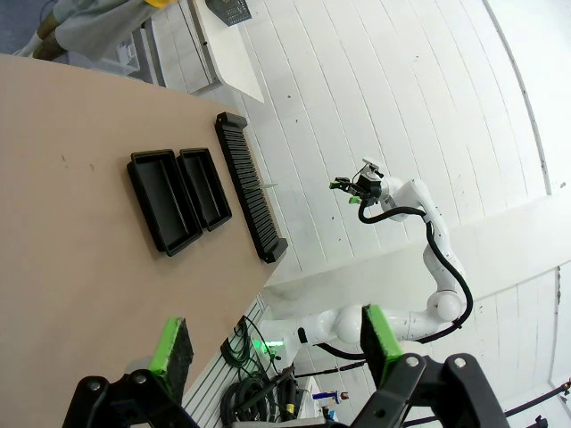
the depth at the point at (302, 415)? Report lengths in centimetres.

109.7 centimetres

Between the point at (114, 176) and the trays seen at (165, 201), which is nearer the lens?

the point at (114, 176)

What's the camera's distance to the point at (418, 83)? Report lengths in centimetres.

188.3 centimetres

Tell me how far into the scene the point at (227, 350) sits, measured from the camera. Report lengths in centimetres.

89.8 centimetres

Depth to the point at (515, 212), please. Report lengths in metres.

1.797 metres

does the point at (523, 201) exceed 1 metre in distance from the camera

yes

